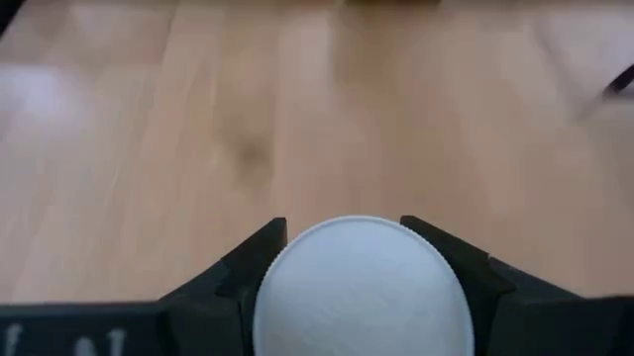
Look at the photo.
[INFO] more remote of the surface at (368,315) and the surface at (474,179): The surface at (474,179).
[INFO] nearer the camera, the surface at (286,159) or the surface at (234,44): The surface at (286,159).
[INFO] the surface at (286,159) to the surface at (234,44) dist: 12.3 centimeters.
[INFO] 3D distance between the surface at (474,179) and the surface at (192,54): 23.1 centimeters.
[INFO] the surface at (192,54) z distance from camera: 25.7 centimeters.
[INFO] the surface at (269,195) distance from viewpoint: 19.9 centimeters.
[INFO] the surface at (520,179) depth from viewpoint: 21.1 centimeters.
